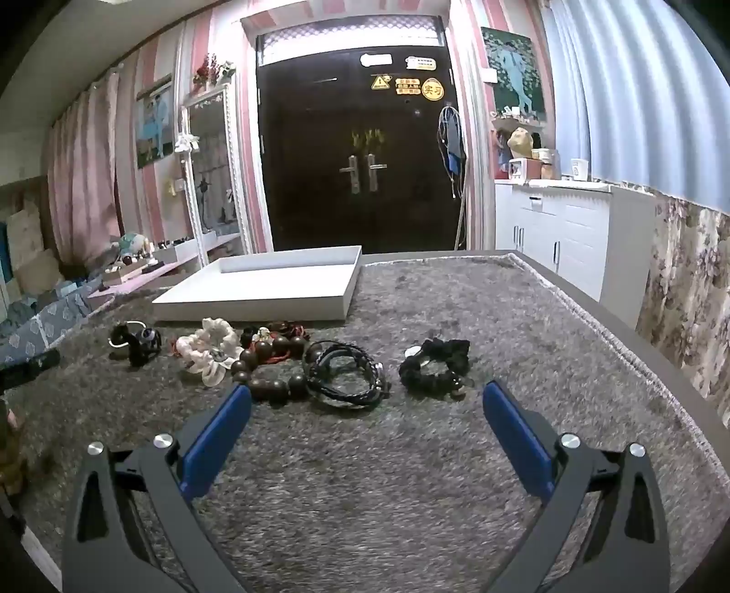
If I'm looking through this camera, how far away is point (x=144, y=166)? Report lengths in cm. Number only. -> 145.2
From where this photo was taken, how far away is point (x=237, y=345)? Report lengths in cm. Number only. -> 29.5
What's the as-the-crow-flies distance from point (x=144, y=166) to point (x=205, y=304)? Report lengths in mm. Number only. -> 2118
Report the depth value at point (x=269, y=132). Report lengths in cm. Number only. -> 170.4
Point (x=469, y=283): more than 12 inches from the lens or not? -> yes
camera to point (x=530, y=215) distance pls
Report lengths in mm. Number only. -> 1170
